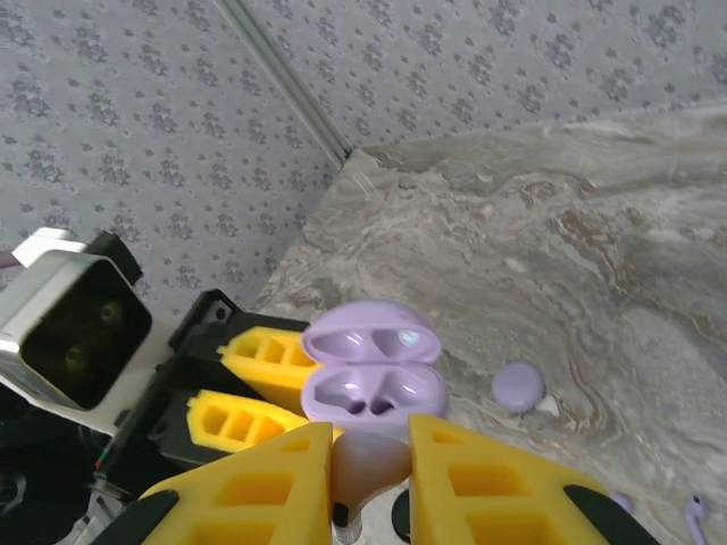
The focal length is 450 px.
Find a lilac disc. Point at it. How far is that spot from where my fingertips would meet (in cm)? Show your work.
Where the fingertips would meet: pixel (370, 440), depth: about 9.3 cm
Lilac disc: pixel (518, 385), depth: about 42.5 cm
Ahead = object depth - fingertip depth = 42.5 - 9.3 = 33.2 cm
Right of the fingertips: about 14.7 cm
Down from the fingertips: about 7.3 cm
Straight-line distance = sqrt(ahead^2 + right^2 + down^2) = sqrt(33.2^2 + 14.7^2 + 7.3^2) = 37.0 cm
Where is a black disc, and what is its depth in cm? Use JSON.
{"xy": [400, 511], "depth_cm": 41.4}
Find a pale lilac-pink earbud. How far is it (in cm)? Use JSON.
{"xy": [695, 511], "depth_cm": 32.0}
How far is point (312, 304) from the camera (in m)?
0.694
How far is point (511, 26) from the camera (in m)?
0.585
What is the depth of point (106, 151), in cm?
65.2
